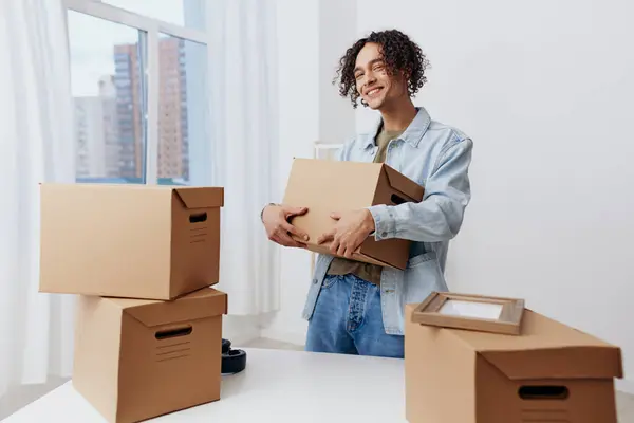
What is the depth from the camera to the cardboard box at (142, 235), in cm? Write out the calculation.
Opposite edges: (40, 238), (220, 244)
Actual span across the line of sight ~ 33.0 cm
Span in pixels = sqrt((220 - 40)**2 + (244 - 238)**2) = 180 px
Focal length ~ 570 px
Distance = focal length * actual span / span in pixels = 570 * 33.0 / 180 = 104.5 cm
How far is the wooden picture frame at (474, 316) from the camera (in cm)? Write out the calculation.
Opposite edges: (414, 309), (521, 321)
Actual span across the line of sight ~ 16.2 cm
Span in pixels = sqrt((521 - 414)**2 + (321 - 309)**2) = 108 px
Distance = focal length * actual span / span in pixels = 570 * 16.2 / 108 = 85.5 cm
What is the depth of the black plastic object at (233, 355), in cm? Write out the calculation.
Opposite edges: (226, 339), (226, 374)
Actual span across the line of sight ~ 7.6 cm
Span in pixels = 374 - 339 = 35 px
Distance = focal length * actual span / span in pixels = 570 * 7.6 / 35 = 123.8 cm
